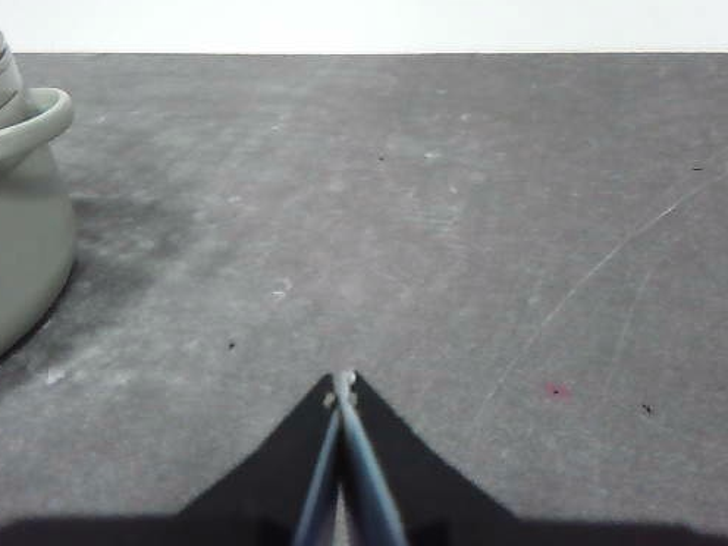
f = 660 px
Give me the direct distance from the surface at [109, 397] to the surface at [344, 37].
22.5 inches.
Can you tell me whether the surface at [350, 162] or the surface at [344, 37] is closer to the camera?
The surface at [350, 162].
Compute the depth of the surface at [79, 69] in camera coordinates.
30.8 inches.
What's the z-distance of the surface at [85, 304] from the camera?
14.7 inches.
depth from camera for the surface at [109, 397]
12.2 inches.
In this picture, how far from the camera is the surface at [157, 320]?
14.0 inches.
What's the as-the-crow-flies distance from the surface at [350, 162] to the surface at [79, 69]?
17.8 inches.
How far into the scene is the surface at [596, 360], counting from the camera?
12.3 inches.
